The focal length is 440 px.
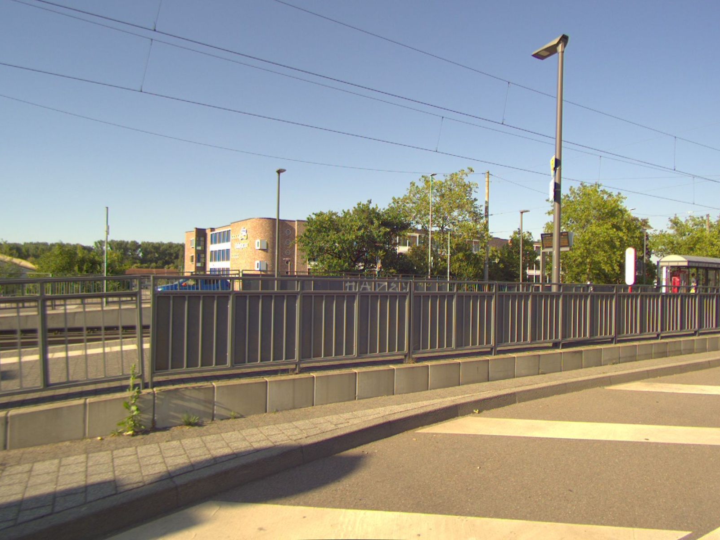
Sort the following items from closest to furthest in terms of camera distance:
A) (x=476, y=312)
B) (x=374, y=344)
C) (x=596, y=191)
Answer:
(x=374, y=344) < (x=476, y=312) < (x=596, y=191)

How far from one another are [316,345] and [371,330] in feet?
2.28

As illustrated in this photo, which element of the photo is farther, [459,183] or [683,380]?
[459,183]

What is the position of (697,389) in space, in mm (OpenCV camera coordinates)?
(4650, 1580, 6143)

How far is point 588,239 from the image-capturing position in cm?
4624

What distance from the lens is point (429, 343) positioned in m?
5.48

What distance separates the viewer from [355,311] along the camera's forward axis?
494 centimetres

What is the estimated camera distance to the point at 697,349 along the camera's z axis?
8.73m

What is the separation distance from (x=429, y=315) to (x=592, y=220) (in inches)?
1885

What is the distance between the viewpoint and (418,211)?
1548 inches

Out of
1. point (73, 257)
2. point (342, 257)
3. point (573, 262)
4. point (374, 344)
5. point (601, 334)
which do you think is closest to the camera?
point (374, 344)

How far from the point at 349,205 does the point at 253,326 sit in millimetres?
32831

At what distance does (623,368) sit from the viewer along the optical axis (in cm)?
670

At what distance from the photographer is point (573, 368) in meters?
6.60

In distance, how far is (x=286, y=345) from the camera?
4501 mm

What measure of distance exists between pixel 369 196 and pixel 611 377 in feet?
105

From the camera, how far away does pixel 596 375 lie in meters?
6.39

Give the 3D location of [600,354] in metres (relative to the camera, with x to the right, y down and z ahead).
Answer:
(3.85, 1.30, 7.11)

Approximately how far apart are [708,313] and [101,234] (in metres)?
16.2

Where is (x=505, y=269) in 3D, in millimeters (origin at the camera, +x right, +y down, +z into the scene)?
(14741, -77, 45101)

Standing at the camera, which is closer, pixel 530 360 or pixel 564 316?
pixel 530 360

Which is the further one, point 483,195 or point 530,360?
point 483,195

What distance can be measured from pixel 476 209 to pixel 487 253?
843cm
